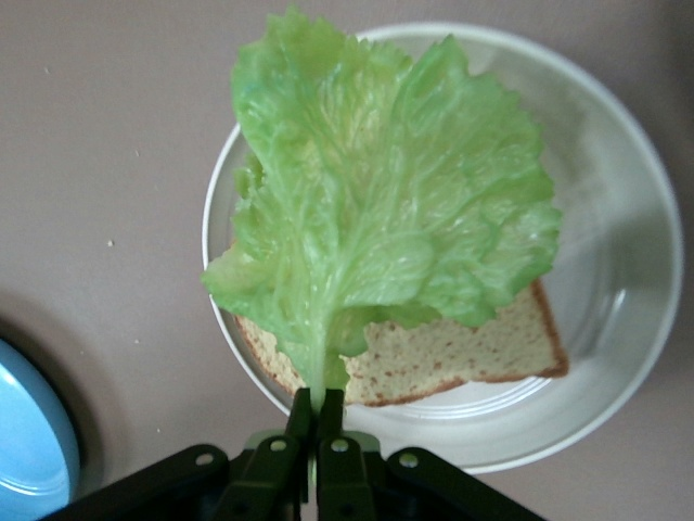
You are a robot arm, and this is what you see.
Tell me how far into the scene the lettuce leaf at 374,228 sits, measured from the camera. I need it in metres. 0.124
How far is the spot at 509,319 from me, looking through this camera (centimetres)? 17.3
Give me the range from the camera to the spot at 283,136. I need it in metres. 0.114
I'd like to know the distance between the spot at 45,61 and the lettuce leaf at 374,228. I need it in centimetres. 22.6
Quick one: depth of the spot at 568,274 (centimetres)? 17.6
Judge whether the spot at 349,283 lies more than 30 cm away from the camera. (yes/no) No.
